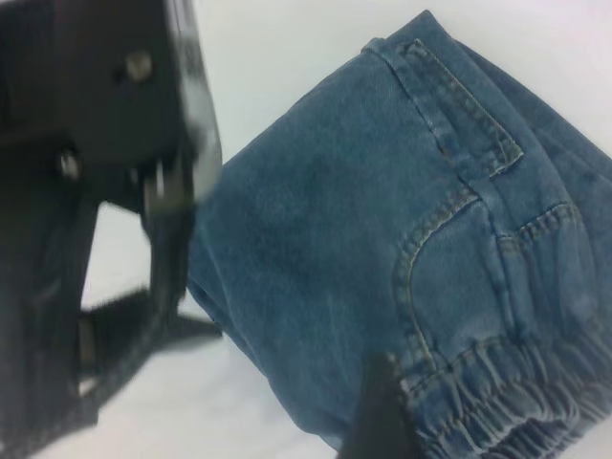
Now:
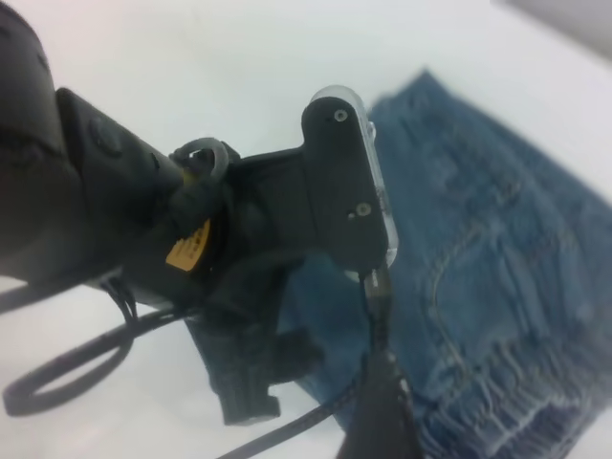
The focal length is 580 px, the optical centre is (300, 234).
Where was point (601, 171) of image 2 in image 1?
out of view
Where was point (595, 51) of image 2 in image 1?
out of view
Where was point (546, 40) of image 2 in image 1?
out of view
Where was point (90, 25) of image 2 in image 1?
out of view
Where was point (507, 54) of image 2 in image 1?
out of view
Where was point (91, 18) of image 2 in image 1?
out of view
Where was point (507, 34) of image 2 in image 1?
out of view
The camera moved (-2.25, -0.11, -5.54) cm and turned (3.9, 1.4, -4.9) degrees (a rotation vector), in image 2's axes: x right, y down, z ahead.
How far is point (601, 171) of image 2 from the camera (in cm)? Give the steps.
In image 1: out of view, so can't triangulate
Estimated depth ~ 43.1 cm
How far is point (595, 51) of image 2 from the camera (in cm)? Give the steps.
In image 1: out of view, so can't triangulate
Estimated depth ~ 48.7 cm
